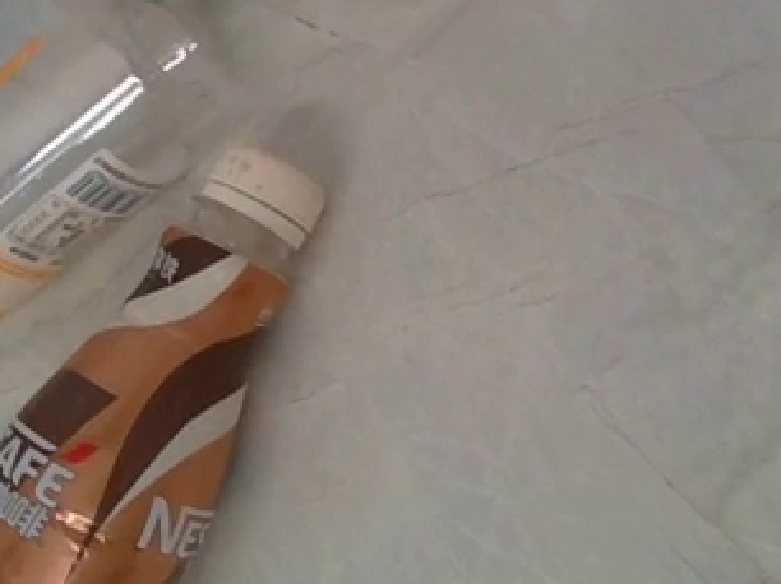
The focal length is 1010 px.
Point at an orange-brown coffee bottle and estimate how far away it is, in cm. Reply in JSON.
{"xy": [70, 539], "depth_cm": 23.3}
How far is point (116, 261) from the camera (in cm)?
32.1
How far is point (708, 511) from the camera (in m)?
0.222
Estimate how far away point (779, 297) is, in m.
0.229
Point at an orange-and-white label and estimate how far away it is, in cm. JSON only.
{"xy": [8, 269], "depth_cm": 29.4}
